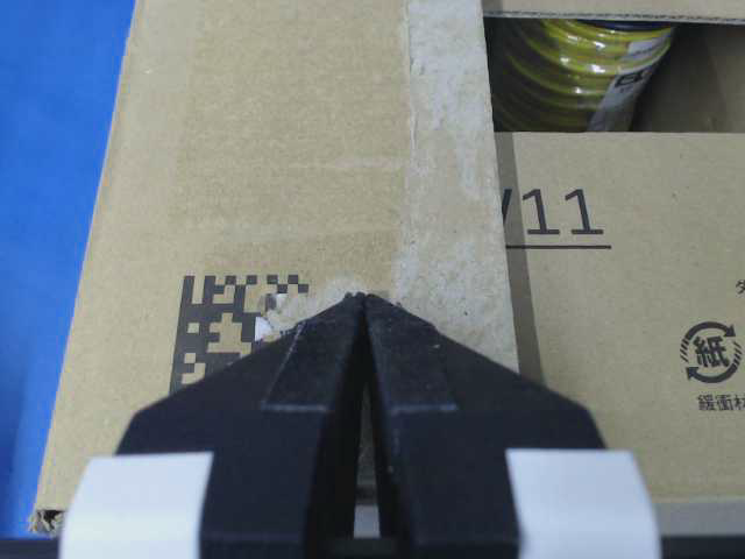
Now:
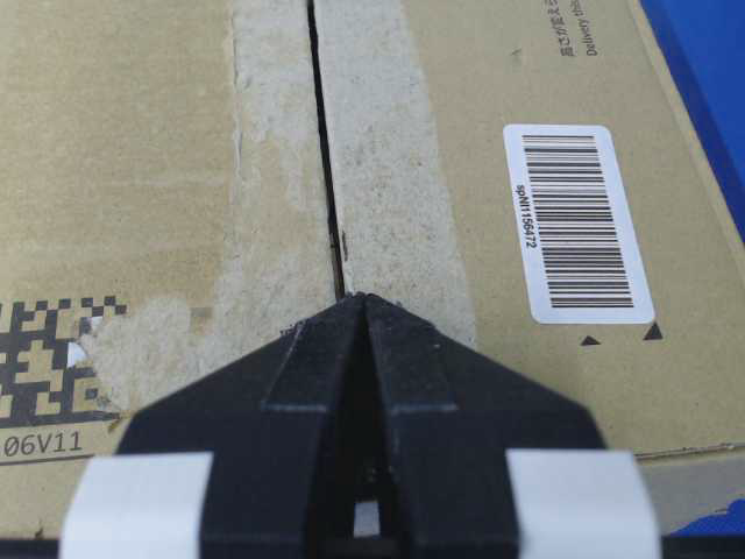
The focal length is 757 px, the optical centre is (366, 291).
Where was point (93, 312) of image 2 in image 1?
[278, 289]
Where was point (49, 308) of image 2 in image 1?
[237, 282]
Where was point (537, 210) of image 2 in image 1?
moved
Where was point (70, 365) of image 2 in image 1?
[257, 338]
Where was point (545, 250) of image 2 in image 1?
moved
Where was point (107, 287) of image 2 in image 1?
[290, 265]
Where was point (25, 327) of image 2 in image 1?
[215, 300]
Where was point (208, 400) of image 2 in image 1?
on the gripper
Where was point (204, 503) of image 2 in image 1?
on the gripper
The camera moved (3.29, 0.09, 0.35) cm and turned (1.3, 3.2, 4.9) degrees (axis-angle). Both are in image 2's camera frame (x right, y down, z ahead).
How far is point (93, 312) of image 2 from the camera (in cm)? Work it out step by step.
Same point in image 1: (278, 289)
Lens distortion: small
Corrected for the turn = (278, 289) rotated by (-1.3, -3.2, -4.9) degrees = (236, 316)
Disparity in x = 236 − 93 = 143 px
Pixels from centre = 236 − 366 = -130 px
Depth = (focal length × move right − pixels from centre × move ahead) ÷ disparity = (757 × 3.29 − (-130) × 0.35) ÷ 143 = (2490.53 − (-45.5)) ÷ 143 = 2536.03 ÷ 143 = 17.7 cm
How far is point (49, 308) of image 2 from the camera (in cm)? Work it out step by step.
Same point in image 1: (237, 282)
Lens distortion: small
Corrected for the turn = (237, 282) rotated by (-1.3, -3.2, -4.9) degrees = (193, 312)
Disparity in x = 193 − 49 = 144 px
Pixels from centre = 193 − 366 = -173 px
Depth = (focal length × move right − pixels from centre × move ahead) ÷ disparity = (757 × 3.29 − (-173) × 0.35) ÷ 144 = (2490.53 − (-60.55)) ÷ 144 = 2551.08 ÷ 144 = 17.7 cm
